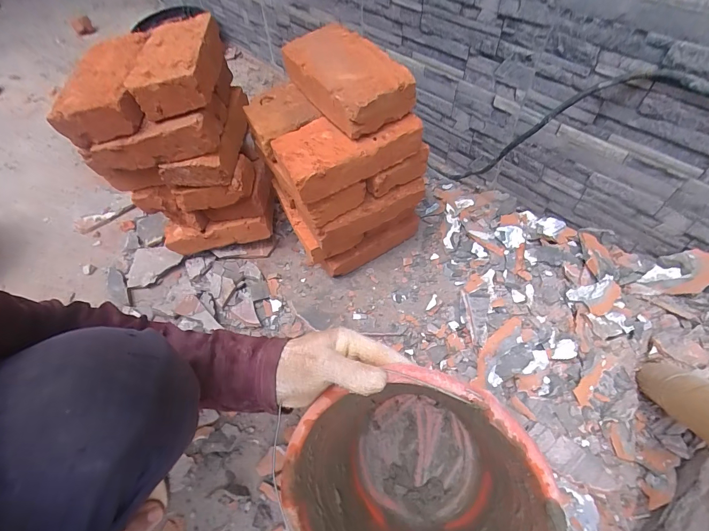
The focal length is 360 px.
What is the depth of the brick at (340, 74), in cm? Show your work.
Edge pixels: (306, 33), (394, 121)
Actual span ≈ 17.8 cm
Span in the image = sqrt((394 - 306)^2 + (121 - 33)^2) = 124 px
Depth = focal length * actual span / span in the image = 360 * 17.8 / 124 = 51.7 cm
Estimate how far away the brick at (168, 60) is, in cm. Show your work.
Edge pixels: (124, 83), (224, 54)
Actual span ≈ 15.2 cm
Span in the image = sqrt((224 - 124)^2 + (83 - 54)^2) = 104 px
Depth = focal length * actual span / span in the image = 360 * 15.2 / 104 = 52.6 cm
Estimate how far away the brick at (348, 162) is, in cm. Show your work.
Edge pixels: (284, 177), (416, 116)
Actual span ≈ 20.9 cm
Span in the image = sqrt((416 - 284)^2 + (177 - 116)^2) = 145 px
Depth = focal length * actual span / span in the image = 360 * 20.9 / 145 = 51.9 cm
